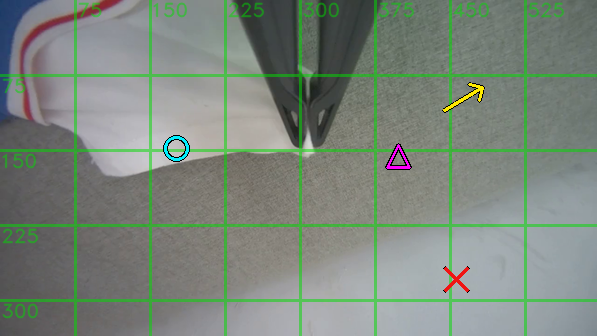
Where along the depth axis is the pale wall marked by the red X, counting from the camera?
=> The camera is 255 mm from the pale wall marked by the red X.
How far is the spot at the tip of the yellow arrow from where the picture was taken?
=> Around 141 mm.
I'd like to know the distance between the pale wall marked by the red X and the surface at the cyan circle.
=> Close to 308 mm.
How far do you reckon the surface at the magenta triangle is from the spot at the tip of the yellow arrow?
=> They're about 65 mm apart.
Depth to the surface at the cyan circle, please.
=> Roughly 142 mm from the viewpoint.
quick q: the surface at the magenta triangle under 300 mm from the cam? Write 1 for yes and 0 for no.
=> 1
